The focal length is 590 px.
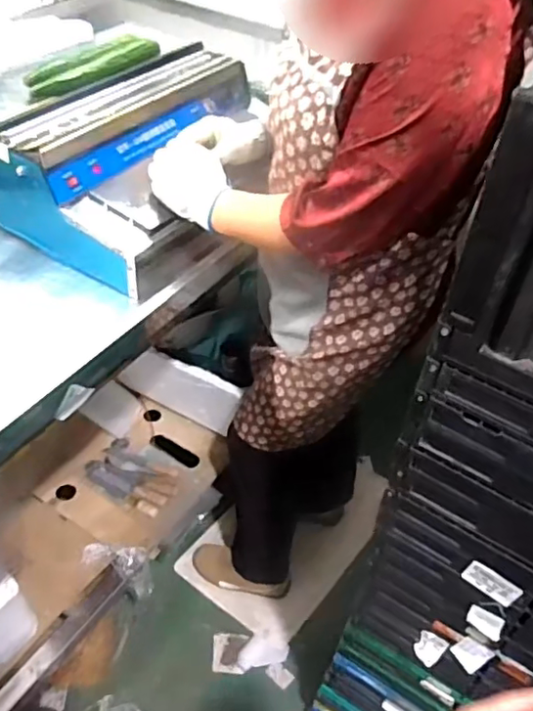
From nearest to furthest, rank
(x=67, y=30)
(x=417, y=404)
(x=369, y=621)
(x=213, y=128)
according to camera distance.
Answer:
(x=417, y=404)
(x=369, y=621)
(x=213, y=128)
(x=67, y=30)

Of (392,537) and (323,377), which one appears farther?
(323,377)

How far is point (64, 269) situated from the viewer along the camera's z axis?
0.990 m

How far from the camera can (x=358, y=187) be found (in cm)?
72.4

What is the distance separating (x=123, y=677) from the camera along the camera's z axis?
1261 millimetres

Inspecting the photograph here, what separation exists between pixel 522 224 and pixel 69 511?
1170 mm

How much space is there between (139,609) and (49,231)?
89.7cm

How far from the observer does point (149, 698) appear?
1225mm

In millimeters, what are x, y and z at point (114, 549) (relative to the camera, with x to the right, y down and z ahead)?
(-329, 423, 1228)

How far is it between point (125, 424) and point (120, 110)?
28.61 inches

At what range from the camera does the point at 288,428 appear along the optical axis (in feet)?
3.644

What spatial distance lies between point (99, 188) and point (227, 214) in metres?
0.212

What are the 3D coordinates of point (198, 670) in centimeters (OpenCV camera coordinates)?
(-15.9, 73.0, 127.0)

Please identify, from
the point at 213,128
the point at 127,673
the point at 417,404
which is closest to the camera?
the point at 417,404

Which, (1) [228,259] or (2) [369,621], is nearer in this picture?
(2) [369,621]

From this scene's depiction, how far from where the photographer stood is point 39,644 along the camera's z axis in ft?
3.653

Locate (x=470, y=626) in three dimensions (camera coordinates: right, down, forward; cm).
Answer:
(26.2, 34.8, 71.5)

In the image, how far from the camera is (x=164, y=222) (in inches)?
36.55

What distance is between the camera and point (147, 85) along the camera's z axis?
3.544ft

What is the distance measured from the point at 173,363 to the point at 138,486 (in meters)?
0.299

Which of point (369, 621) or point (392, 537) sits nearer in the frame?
point (392, 537)

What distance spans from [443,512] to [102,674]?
1017 millimetres

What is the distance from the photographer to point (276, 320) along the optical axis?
1.065 metres
